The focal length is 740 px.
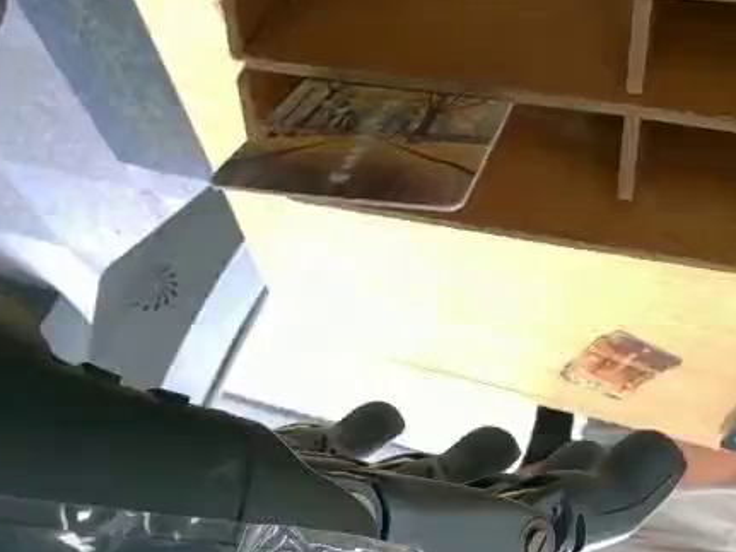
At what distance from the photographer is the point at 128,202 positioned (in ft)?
7.65

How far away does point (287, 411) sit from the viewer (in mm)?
3667

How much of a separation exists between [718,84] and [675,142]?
0.03 meters

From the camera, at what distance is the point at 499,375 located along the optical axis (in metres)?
0.61

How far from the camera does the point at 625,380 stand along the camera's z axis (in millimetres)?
537

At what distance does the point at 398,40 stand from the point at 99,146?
2.07 metres

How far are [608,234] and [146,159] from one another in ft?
6.66

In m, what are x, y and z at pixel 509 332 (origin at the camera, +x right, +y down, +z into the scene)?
(0.105, 0.041, 0.535)

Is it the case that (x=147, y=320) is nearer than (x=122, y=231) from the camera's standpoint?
Yes

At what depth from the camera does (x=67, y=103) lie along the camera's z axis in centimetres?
197.7

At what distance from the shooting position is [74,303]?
338.7 cm

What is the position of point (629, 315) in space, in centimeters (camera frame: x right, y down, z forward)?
(16.8, 2.5, 45.5)

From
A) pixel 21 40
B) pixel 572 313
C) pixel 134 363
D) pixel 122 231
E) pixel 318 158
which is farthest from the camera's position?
pixel 122 231

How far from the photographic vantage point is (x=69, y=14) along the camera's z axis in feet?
5.48

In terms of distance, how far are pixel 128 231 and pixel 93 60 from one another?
84.0cm

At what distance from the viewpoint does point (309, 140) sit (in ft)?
0.55

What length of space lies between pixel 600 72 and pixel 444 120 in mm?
38

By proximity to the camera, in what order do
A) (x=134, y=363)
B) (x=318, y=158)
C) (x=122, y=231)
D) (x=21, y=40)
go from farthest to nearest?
1. (x=122, y=231)
2. (x=21, y=40)
3. (x=134, y=363)
4. (x=318, y=158)

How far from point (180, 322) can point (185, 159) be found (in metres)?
0.75

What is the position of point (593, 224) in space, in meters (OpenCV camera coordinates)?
(0.055, -0.013, 0.175)

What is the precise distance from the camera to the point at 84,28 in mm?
1687

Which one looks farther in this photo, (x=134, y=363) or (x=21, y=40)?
(x=21, y=40)

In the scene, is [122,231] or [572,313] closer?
[572,313]
